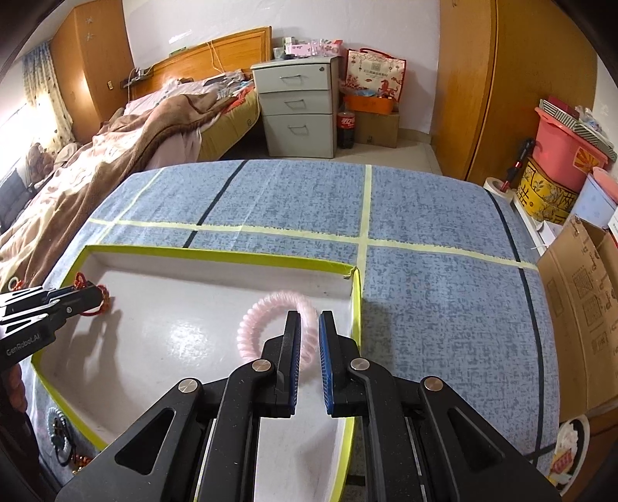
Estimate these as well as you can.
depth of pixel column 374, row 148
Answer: 131.8 centimeters.
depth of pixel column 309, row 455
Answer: 9.6 centimeters.
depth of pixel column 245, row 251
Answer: 18.9 centimeters.
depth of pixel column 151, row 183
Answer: 29.1 centimeters.
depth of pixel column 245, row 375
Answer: 7.0 centimeters.
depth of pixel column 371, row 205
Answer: 21.0 centimeters.
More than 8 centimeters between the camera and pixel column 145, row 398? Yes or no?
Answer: Yes.
